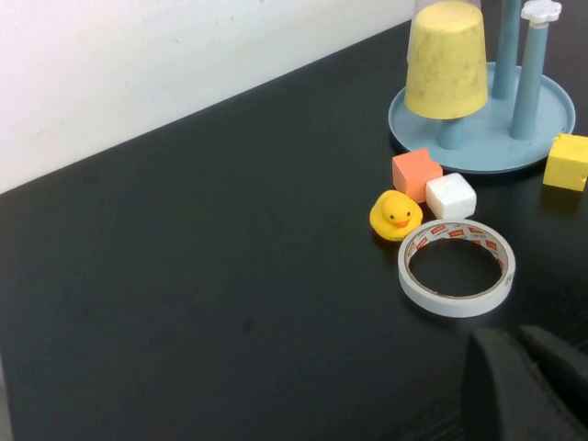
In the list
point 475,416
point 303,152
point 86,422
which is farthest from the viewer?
point 303,152

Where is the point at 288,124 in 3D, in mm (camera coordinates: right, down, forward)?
(-10, -119, 654)

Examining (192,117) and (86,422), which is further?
(192,117)

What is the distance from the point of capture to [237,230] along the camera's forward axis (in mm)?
544

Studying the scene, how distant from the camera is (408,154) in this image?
538mm

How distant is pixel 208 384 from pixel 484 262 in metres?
0.250

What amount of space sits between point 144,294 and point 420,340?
0.802 ft

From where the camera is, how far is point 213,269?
0.514 m

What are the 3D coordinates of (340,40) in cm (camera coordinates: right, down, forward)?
(6.0, -25.3, 76.6)

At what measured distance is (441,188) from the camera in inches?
20.14

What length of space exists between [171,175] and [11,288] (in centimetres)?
19.3

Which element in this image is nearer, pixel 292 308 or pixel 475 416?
pixel 475 416

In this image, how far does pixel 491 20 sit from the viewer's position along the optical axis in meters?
0.716

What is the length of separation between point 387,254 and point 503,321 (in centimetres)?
11.2

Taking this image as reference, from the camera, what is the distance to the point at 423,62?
502 millimetres

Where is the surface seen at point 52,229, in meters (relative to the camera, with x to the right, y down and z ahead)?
(-0.250, 0.004, 0.579)

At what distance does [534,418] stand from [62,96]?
642 mm

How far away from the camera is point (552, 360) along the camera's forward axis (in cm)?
9.8

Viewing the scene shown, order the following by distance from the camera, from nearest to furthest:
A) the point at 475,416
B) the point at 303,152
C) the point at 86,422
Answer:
the point at 475,416, the point at 86,422, the point at 303,152

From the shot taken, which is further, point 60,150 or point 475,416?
point 60,150

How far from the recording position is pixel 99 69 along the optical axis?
62.6 cm

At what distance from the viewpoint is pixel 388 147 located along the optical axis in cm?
60.1

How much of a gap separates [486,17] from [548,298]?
429 millimetres
